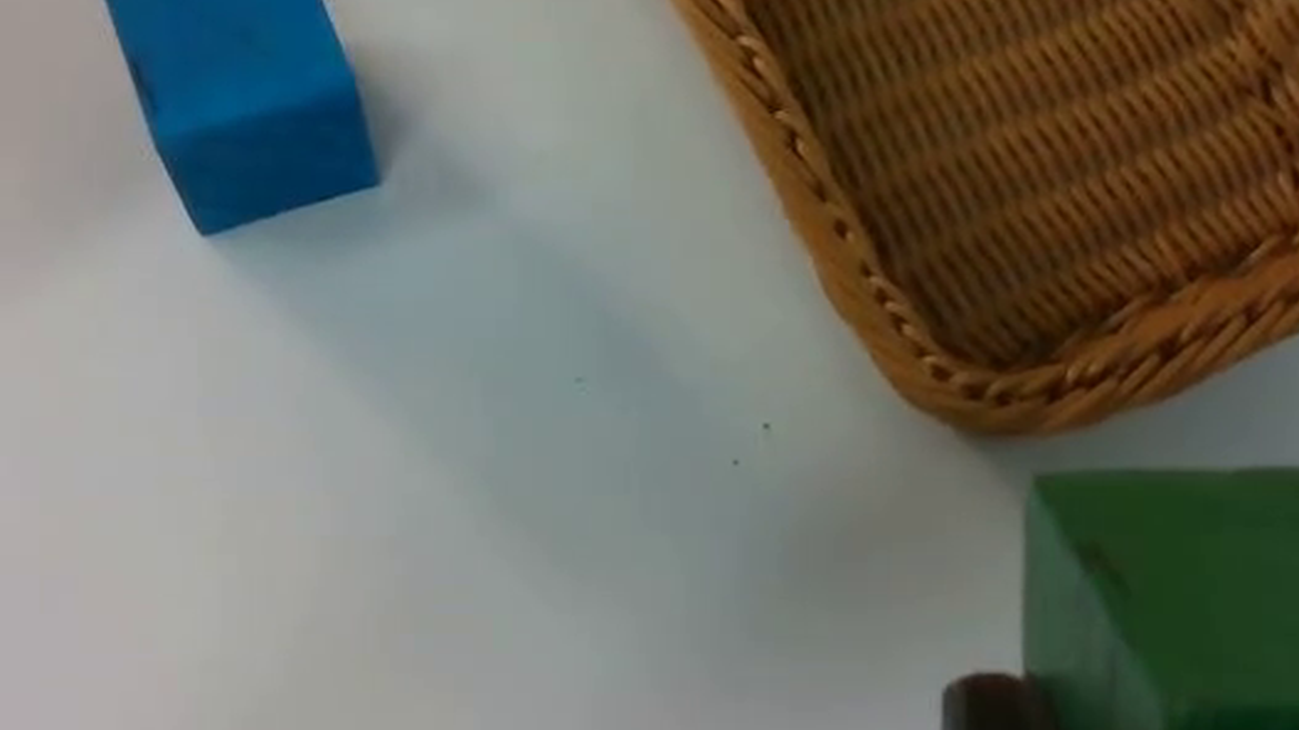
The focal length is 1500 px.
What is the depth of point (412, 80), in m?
0.43
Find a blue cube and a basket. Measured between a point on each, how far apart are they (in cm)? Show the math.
Blue cube: at (237, 65), depth ≈ 36.6 cm
Basket: at (1115, 80), depth ≈ 44.3 cm
Offset across the image ≈ 23.0 cm
Depth offset = 44.3 - 36.6 = 7.7 cm
Total distance = √(offset across the image² + depth offset²) = √(23.0² + 7.7²) = 24.3 cm
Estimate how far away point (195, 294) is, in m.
0.40
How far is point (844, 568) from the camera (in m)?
0.39
